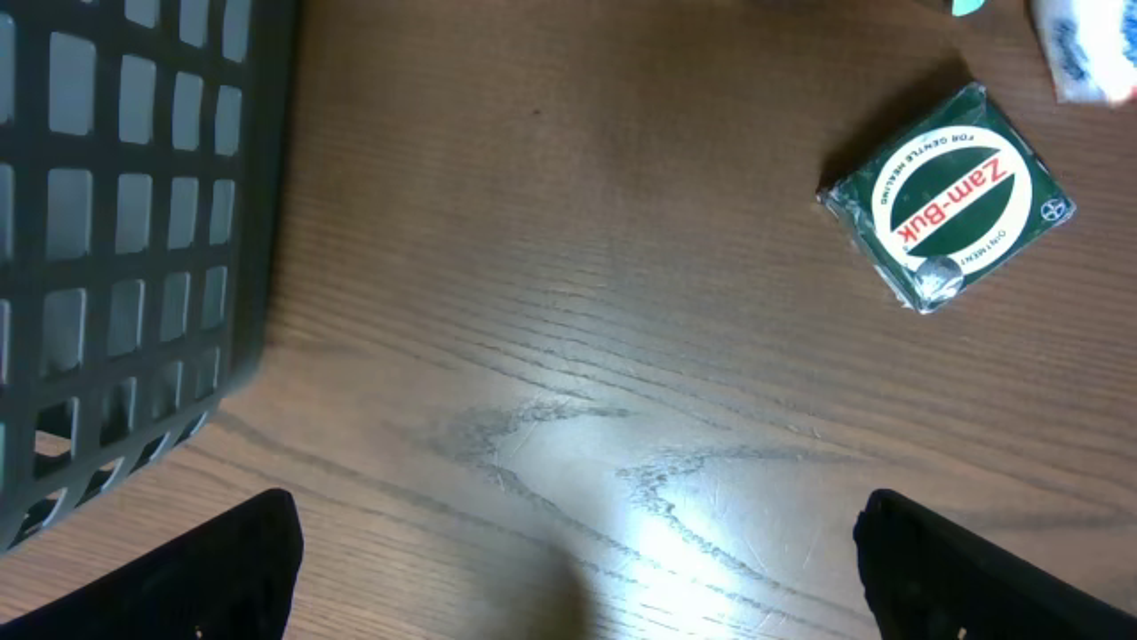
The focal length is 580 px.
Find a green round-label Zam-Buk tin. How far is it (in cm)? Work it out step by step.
Position in the image: (953, 198)
Edge pixels: (900, 137), (996, 268)
Apparent span = sqrt((996 - 900)^2 + (268 - 137)^2) = 162 px
True span ≈ 6.1 cm
Depth = focal length * true span / apparent span = 580 * 6.1 / 162 = 21.8 cm
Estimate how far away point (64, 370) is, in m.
0.174
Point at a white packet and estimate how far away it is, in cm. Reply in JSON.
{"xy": [1088, 38], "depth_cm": 20.8}
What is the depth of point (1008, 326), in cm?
24.1
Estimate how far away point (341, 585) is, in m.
0.320
